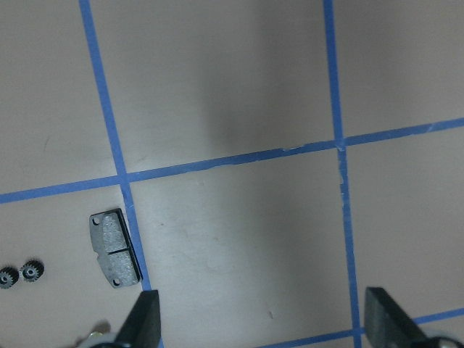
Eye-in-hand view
Q: What's the forward offset of the gear located at column 9, row 275 from the fingertips along the tool axis?
A: 0.199 m
Q: Which side of the fingers is the gear located at column 9, row 275 on, and how far over?
A: 0.261 m left
